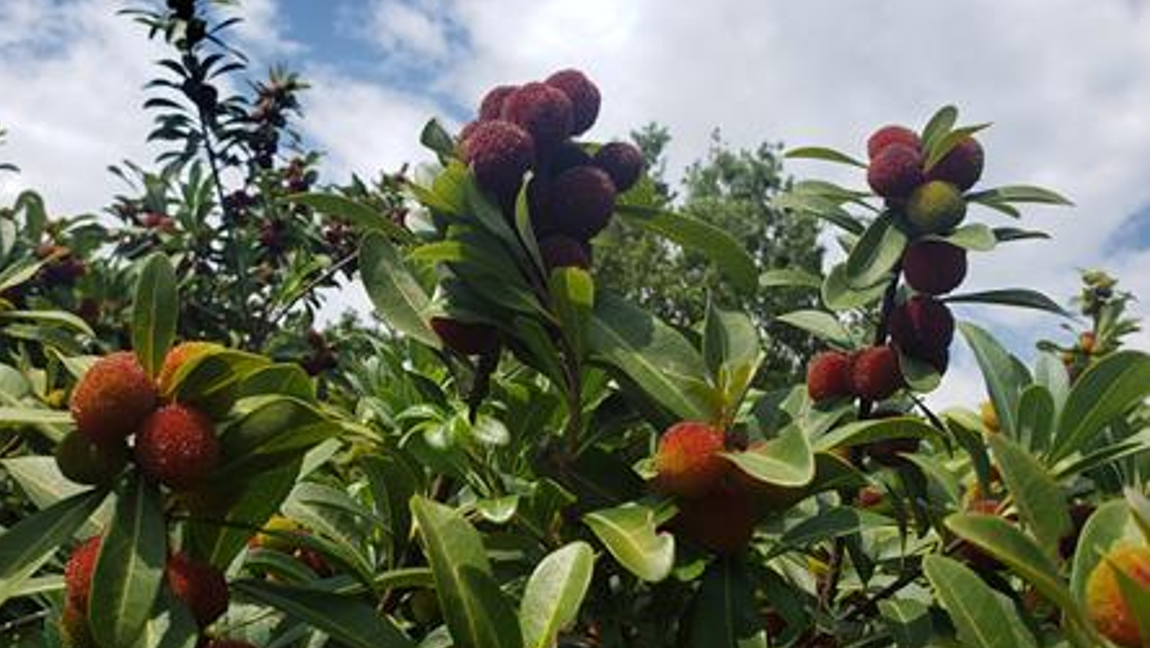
Verify: width of the orange bayberry fruit at x=112, y=397 > 0.054 m? Answer yes or no.
Answer:
no
Estimate how far from the lens the orange bayberry fruit at x=112, y=397 is.
Answer:
0.493 m
Before I do anything, I need to know how wide the cluster of red berries at x=550, y=162 is.
Answer:
0.066 m
How far from the camera would you say the cluster of red berries at x=550, y=162 is?
Answer:
0.603 m
